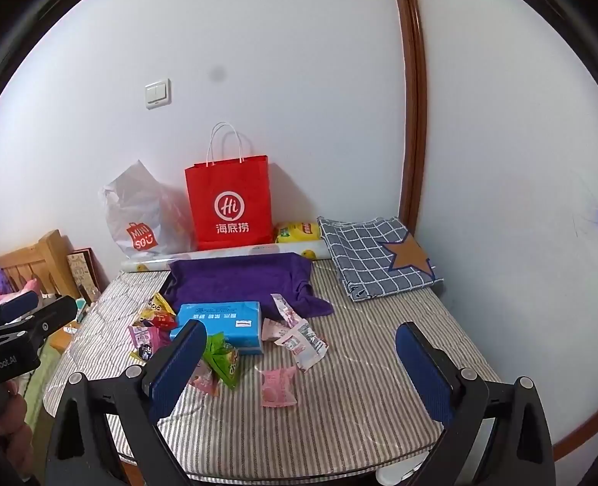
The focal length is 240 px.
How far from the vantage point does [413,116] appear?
61.1 cm

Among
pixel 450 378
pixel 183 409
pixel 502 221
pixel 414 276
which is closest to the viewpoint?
pixel 450 378

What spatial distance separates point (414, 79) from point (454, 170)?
32.7cm

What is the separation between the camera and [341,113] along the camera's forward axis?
2.083ft

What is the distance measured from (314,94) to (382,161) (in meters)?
0.306

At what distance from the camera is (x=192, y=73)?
51.8 cm

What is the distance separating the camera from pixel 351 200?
0.772 meters

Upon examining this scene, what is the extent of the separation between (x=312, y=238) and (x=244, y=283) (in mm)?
254

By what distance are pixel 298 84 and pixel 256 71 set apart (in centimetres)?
12.9

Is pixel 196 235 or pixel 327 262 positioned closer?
pixel 327 262

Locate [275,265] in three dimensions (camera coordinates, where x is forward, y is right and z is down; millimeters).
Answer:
(609, -59, 57)

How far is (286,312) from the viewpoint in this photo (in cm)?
40.7

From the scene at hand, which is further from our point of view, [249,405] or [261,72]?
[261,72]

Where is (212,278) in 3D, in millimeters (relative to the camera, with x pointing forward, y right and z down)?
(573, -221, 89)

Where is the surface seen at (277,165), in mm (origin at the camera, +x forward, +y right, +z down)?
(695, -64, -237)

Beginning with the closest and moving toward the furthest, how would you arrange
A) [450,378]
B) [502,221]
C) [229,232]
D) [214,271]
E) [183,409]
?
[450,378], [183,409], [502,221], [214,271], [229,232]

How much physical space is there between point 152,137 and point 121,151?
13.6 centimetres

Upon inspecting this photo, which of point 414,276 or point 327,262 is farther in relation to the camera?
point 327,262

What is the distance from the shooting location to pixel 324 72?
22.37 inches

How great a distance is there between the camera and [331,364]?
1.145ft

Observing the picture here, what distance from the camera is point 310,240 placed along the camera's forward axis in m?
0.697

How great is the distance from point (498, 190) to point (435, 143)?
278mm

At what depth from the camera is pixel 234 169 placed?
57.6 centimetres
